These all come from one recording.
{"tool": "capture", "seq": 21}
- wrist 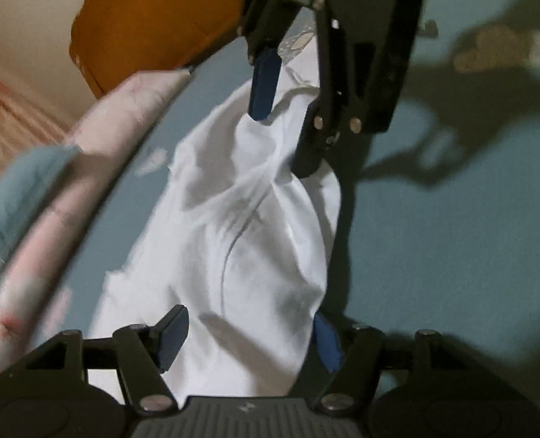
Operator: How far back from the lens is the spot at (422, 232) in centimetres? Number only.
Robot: 14.6
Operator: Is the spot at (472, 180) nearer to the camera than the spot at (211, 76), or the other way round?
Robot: spot at (472, 180)
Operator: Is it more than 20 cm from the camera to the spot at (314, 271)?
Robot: Nope.
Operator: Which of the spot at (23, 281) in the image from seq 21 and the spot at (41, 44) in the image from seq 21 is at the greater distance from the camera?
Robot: spot at (41, 44) in the image from seq 21
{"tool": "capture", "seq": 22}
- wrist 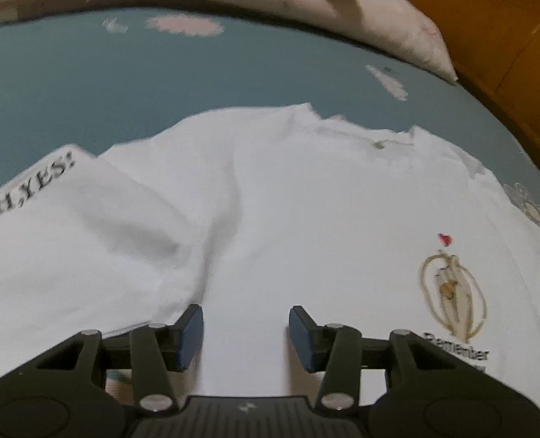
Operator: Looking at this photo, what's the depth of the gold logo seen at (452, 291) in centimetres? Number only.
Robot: 22.2
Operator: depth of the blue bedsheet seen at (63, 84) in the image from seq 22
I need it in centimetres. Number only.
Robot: 27.7
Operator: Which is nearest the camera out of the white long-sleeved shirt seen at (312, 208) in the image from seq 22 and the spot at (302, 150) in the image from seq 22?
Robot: white long-sleeved shirt seen at (312, 208) in the image from seq 22
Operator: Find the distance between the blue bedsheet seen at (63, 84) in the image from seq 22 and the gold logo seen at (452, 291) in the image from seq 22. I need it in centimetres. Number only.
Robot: 45.4
